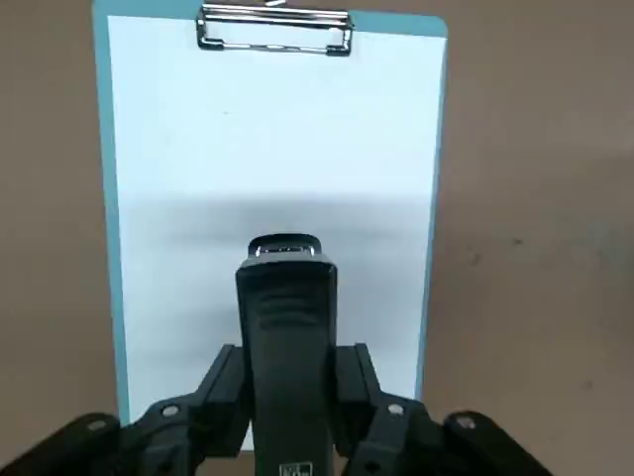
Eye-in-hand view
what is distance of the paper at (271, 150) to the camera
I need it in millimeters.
Roughly 250 millimeters from the viewpoint.

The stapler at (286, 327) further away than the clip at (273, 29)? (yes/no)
No.

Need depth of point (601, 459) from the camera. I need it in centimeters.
About 32.0 centimeters.

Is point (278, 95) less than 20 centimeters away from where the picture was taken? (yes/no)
No.

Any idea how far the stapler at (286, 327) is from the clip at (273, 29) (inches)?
~7.8 inches

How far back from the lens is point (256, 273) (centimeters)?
11.6 centimeters or so.

